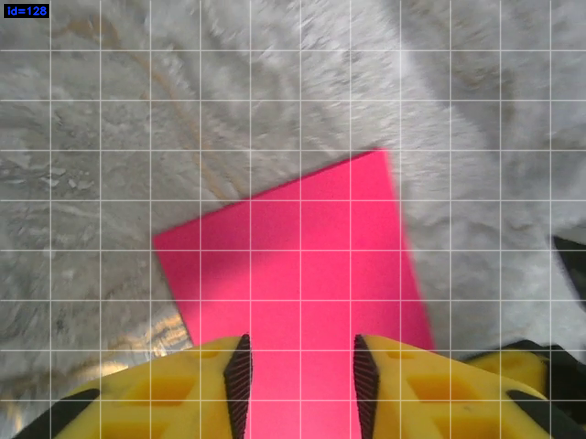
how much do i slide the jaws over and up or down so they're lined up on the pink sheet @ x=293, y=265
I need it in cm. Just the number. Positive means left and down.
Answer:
[+0.3, -0.1]
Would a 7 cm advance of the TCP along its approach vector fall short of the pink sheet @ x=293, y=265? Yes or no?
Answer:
No.
